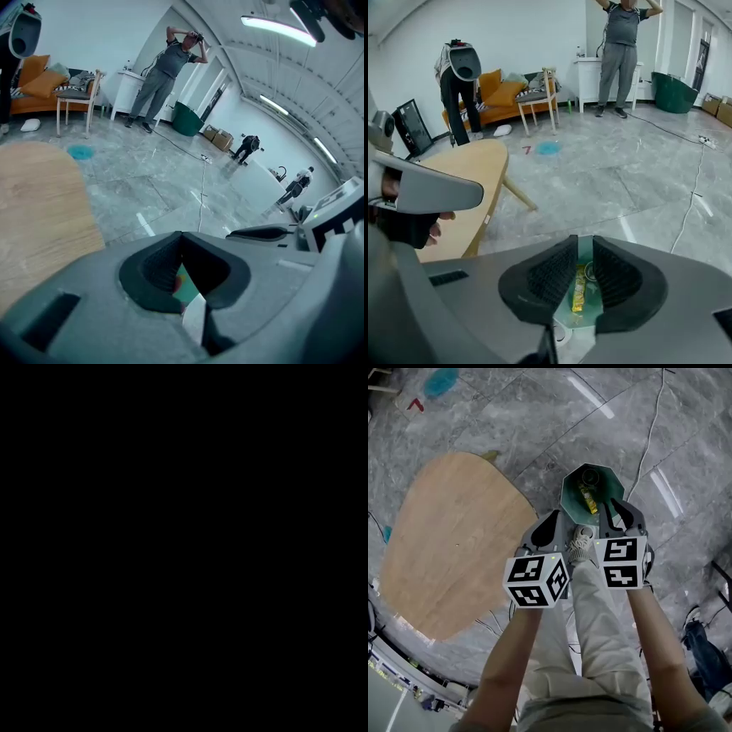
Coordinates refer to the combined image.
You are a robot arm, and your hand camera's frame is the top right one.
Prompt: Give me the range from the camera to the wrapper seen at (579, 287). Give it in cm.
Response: 36.5cm

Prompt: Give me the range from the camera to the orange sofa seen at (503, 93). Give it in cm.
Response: 146.0cm

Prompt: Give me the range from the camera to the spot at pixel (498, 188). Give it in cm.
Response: 28.3cm

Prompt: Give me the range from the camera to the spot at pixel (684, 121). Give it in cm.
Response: 117.8cm

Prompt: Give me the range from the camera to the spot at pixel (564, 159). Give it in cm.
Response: 102.1cm

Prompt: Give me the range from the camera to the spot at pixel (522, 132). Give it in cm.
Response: 158.9cm

